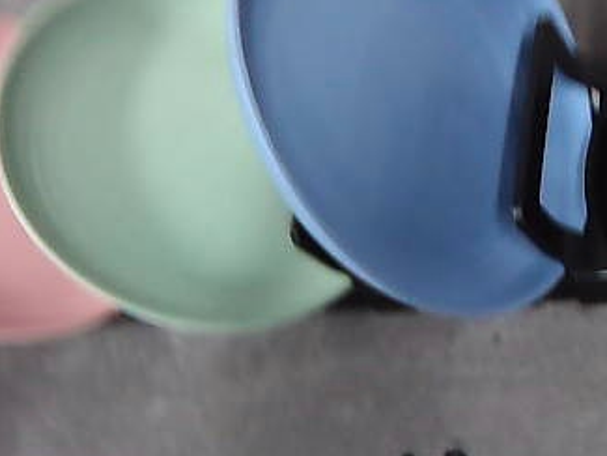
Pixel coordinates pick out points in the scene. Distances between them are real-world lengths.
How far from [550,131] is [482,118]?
0.03 m

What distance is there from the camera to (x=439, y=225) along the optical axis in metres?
0.36

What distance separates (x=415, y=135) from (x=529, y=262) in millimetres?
75

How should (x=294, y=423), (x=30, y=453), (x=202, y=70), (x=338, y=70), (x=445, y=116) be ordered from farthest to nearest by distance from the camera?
(x=30, y=453)
(x=202, y=70)
(x=294, y=423)
(x=445, y=116)
(x=338, y=70)

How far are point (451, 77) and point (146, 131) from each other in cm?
16.4

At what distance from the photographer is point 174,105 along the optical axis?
0.46 meters

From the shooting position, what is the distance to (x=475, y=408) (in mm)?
380

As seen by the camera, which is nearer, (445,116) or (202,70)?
(445,116)

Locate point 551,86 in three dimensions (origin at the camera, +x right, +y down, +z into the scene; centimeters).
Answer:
(11.6, -6.7, 38.8)

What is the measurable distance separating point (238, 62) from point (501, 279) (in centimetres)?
14.3

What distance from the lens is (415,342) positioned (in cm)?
41.6

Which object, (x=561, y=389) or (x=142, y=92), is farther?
(x=142, y=92)

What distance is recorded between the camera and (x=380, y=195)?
1.134 ft

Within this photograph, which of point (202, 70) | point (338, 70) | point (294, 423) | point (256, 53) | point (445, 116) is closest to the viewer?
point (256, 53)

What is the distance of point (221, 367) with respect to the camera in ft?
1.59

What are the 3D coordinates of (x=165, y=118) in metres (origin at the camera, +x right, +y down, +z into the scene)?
(-0.070, -0.056, 0.457)

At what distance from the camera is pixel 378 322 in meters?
0.43

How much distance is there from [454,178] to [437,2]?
0.08 m

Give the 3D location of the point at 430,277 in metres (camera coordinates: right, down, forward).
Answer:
(0.051, 0.020, 0.339)

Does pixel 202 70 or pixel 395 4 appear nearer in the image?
pixel 395 4

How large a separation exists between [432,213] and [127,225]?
154 millimetres

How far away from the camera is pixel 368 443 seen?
1.323 feet

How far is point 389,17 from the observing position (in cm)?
36.1
